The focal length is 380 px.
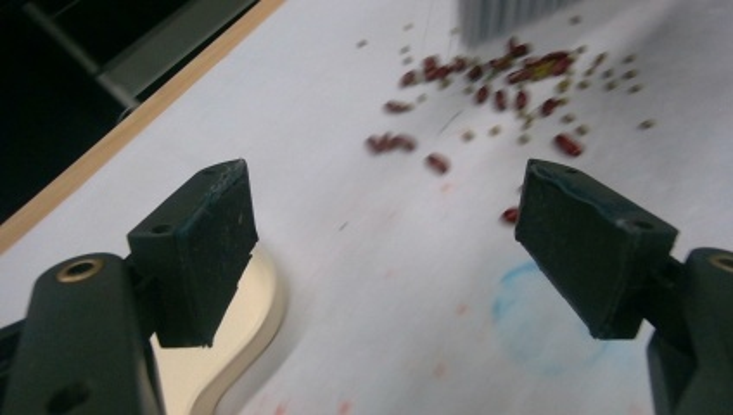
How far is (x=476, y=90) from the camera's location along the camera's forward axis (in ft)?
0.828

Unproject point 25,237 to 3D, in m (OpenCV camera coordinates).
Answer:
(-0.303, 0.026, 0.330)

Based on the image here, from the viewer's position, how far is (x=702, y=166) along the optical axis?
0.176m

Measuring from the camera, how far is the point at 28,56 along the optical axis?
4.191 feet

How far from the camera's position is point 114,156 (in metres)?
0.361

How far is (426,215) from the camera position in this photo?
210 mm

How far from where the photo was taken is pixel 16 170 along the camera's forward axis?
4.727ft

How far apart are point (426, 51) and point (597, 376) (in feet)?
0.808

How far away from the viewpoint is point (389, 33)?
12.88 inches

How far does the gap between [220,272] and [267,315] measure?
10.7 cm

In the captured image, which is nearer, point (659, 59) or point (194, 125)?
point (659, 59)

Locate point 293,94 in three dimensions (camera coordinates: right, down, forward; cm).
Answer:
(-6.4, -9.8, 32.3)

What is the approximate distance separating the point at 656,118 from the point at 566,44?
0.276ft

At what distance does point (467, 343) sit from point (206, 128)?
0.286m

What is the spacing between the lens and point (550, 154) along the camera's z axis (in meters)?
0.206

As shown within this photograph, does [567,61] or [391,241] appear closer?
[391,241]

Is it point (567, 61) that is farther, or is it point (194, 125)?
point (194, 125)

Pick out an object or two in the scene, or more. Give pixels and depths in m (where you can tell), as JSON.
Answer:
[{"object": "brush bristles", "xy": [509, 16]}, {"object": "beans", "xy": [484, 89], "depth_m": 0.249}]
